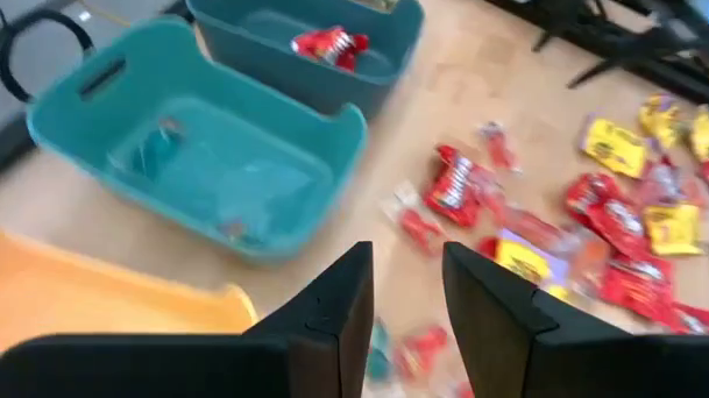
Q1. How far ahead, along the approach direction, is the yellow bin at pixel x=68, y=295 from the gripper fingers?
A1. 12.1 cm

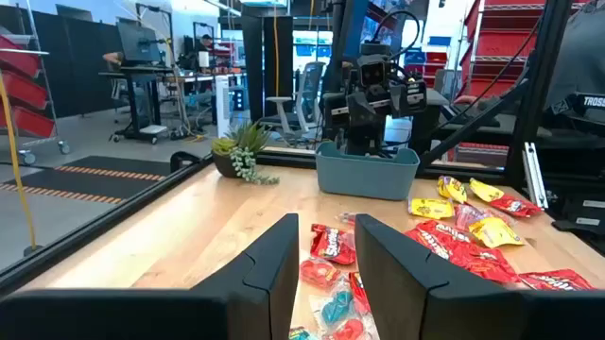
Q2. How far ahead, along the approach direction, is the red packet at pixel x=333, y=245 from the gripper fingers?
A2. 26.4 cm

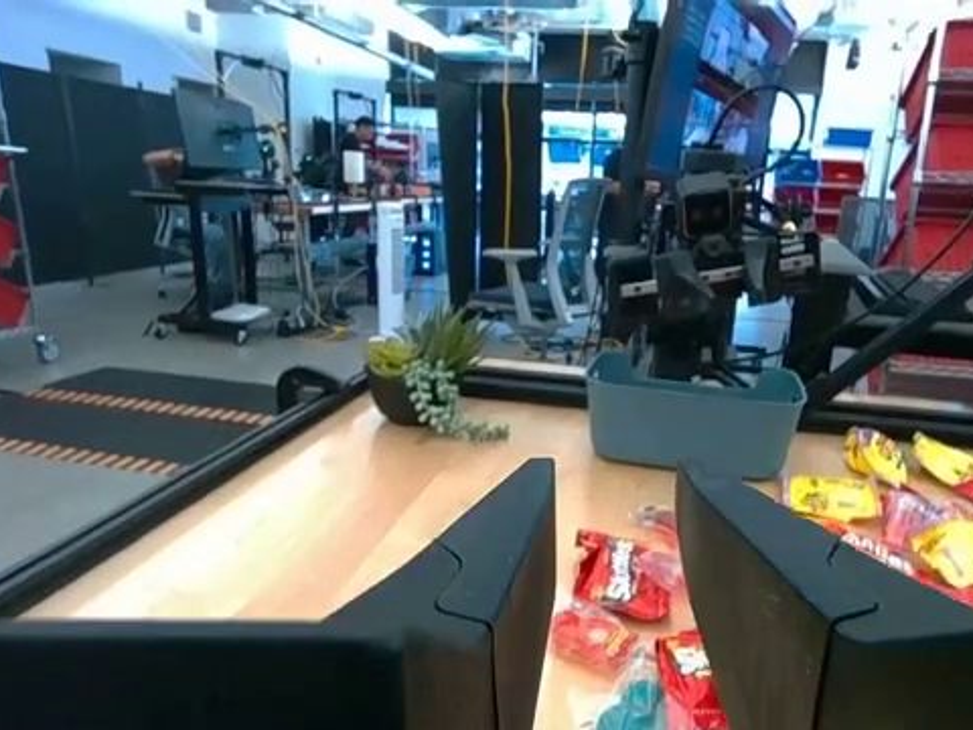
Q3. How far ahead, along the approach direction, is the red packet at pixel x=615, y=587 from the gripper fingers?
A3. 24.4 cm

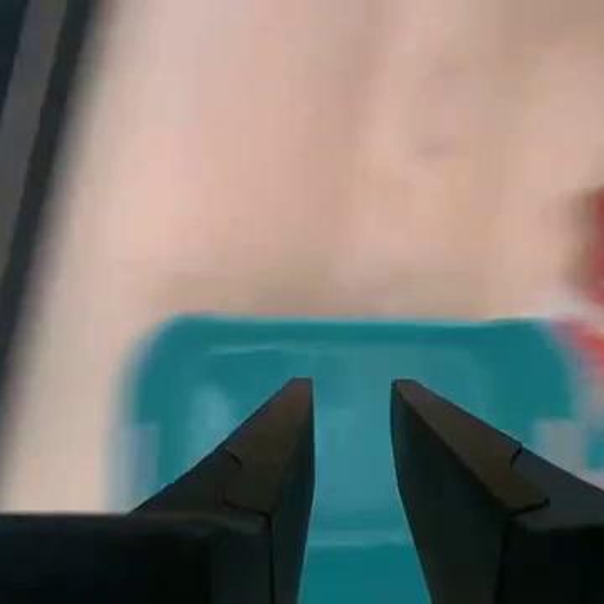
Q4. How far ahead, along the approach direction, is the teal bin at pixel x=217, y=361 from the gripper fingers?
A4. 17.2 cm

